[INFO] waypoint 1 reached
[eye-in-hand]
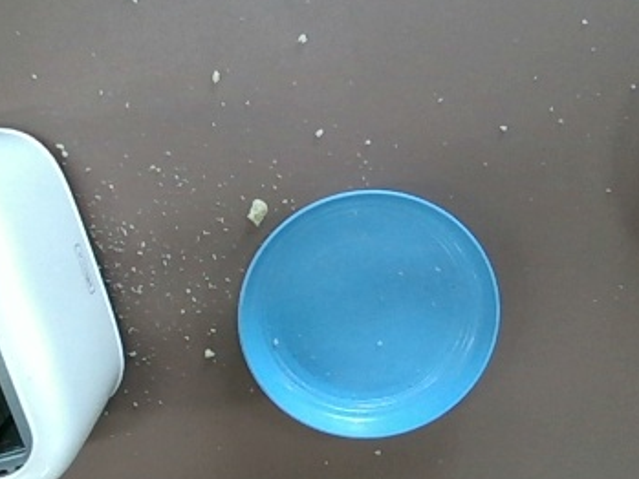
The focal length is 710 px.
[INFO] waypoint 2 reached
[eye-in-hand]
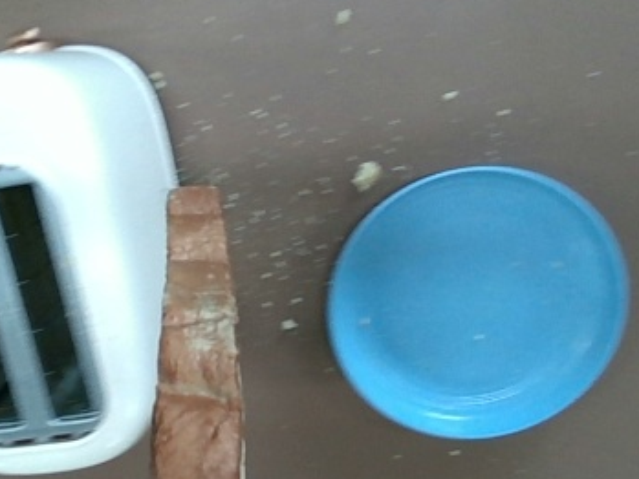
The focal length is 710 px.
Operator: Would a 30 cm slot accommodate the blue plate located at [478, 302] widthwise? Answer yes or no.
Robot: yes
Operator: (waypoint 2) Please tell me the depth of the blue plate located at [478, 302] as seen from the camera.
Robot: approx. 49.8 cm
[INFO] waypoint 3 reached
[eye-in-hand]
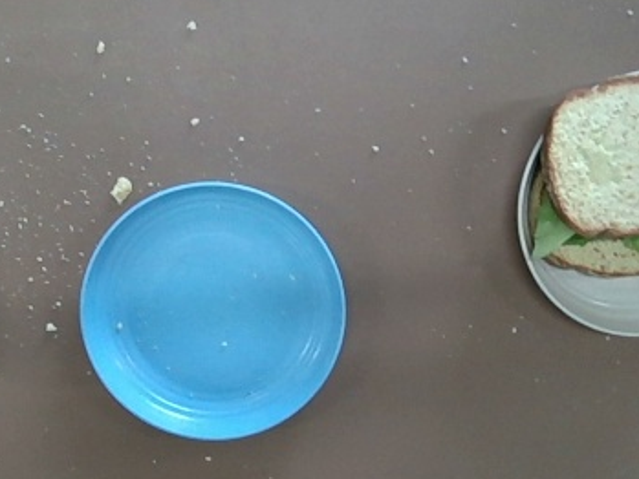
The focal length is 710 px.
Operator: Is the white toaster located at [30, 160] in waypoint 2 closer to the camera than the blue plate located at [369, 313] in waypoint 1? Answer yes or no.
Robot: yes
